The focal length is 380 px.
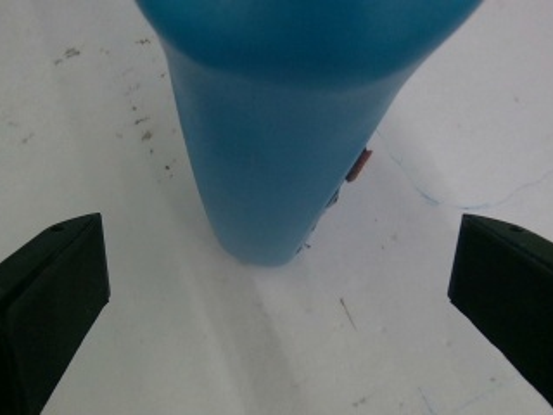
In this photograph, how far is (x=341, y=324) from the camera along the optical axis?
0.602 ft

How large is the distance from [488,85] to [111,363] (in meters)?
0.25

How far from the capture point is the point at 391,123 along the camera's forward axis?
214 mm

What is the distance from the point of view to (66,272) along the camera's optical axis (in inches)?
2.93

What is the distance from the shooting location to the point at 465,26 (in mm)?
236

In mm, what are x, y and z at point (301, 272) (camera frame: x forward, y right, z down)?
(189, 12, 32)

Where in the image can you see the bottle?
(266,173)

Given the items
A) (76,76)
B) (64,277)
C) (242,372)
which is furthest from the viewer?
(76,76)

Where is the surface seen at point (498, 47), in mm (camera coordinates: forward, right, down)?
(233, 130, -94)

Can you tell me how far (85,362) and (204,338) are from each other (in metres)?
0.06

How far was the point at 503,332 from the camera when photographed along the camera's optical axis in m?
0.08

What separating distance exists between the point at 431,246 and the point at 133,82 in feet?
0.61

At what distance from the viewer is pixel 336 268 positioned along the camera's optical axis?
19.0cm

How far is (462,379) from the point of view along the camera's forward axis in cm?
18.1

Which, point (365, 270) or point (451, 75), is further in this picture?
point (451, 75)

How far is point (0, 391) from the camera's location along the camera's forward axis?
5.8cm

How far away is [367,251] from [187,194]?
0.318 feet

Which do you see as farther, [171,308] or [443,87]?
[443,87]
